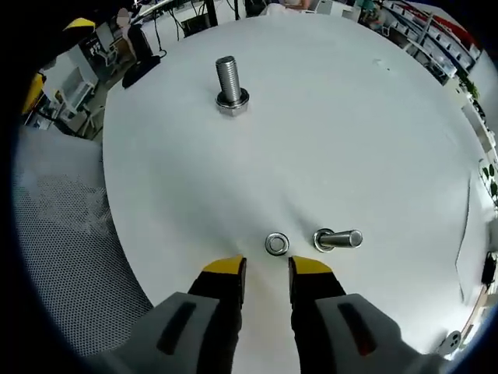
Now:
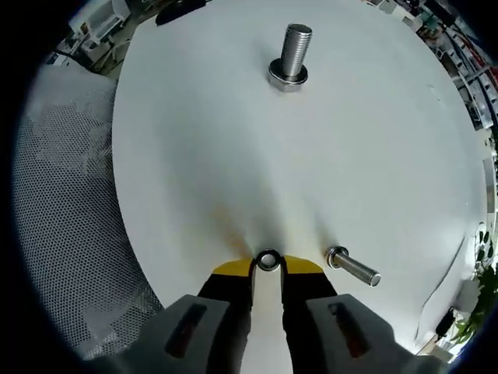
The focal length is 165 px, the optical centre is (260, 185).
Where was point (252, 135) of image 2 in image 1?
[215, 158]
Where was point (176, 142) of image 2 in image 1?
[157, 181]
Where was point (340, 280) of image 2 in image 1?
[341, 264]
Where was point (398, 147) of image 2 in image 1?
[354, 123]
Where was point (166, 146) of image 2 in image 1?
[150, 186]
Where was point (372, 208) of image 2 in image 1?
[346, 184]
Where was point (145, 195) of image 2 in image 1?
[140, 230]
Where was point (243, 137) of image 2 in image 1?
[208, 161]
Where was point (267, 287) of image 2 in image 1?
[265, 289]
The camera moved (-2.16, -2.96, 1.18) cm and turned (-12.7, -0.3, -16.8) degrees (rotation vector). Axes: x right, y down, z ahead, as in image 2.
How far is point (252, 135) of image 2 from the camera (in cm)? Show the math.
Match in image 1: (215, 158)
Lens distortion: small
Corrected for the turn = (215, 158) rotated by (12.7, 0.3, 16.8) degrees = (229, 106)
Disparity in y = 106 - 135 = -29 px
Pixels from centre = 106 - 185 = -79 px
Depth = (focal length * move down - pixels from centre * move ahead) / disparity = (165 * (-2.96) - (-79) * 1.18) / (-29) = (-488.4 - (-93.22)) / (-29) = -395.18 / (-29) = 13.6 cm
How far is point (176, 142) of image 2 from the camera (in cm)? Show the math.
Match in image 1: (157, 181)
Lens distortion: too large to triangulate
Depth by eye ≈ 13.1 cm
